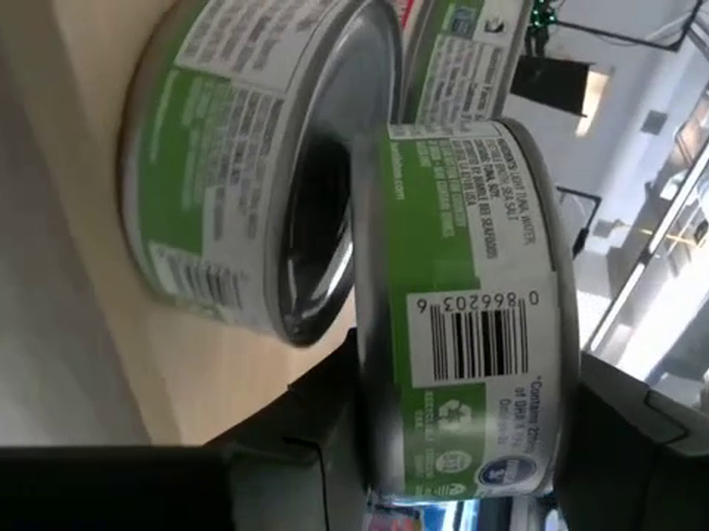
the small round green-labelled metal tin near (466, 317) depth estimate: 0.07 m
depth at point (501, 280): 0.07 m
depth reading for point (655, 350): 3.03 m
